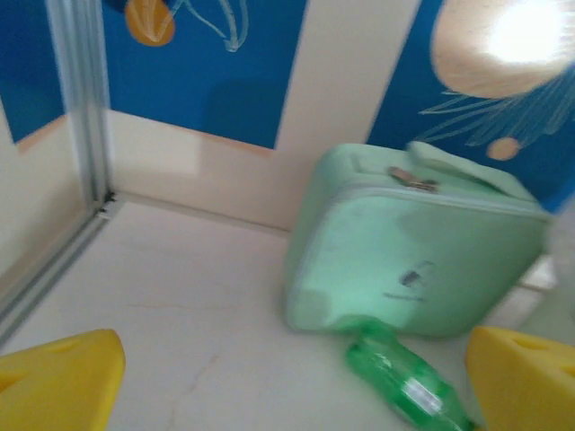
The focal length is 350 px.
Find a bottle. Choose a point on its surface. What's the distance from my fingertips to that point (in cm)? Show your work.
Where the fingertips would meet: pixel (293, 346), depth ≈ 9.4 cm
Bottle: pixel (410, 385), depth ≈ 35.6 cm
Forward = object depth - fingertip depth = 35.6 - 9.4 = 26.2 cm
Right of the fingertips ≈ 12.3 cm
Down from the fingertips ≈ 13.9 cm
Total distance = √(forward² + right² + down²) = √(26.2² + 12.3² + 13.9²) = 32.1 cm
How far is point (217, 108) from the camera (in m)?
0.495
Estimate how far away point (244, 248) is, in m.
0.524
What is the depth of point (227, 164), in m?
0.548
